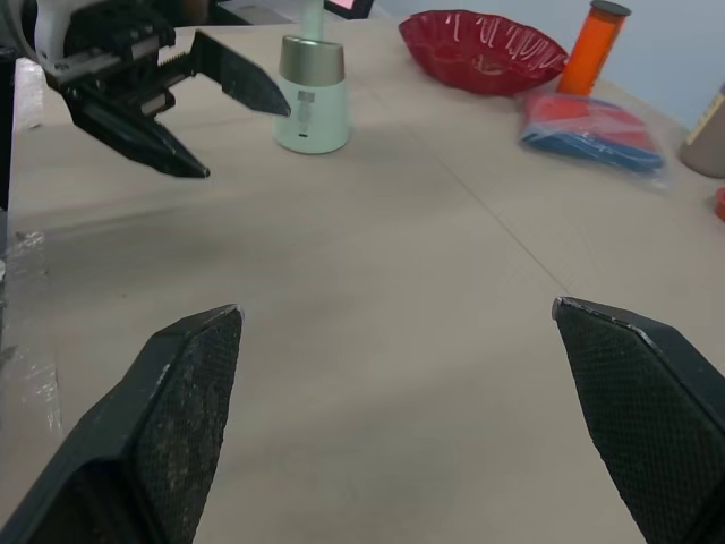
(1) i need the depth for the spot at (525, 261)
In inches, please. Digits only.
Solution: 14.7
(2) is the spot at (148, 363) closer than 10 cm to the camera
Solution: Yes.
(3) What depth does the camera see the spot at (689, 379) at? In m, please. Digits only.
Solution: 0.062
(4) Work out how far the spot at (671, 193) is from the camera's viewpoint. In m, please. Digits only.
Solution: 0.473
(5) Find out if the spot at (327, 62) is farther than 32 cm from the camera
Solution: Yes.
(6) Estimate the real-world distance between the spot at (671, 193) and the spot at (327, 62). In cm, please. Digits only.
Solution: 38.7
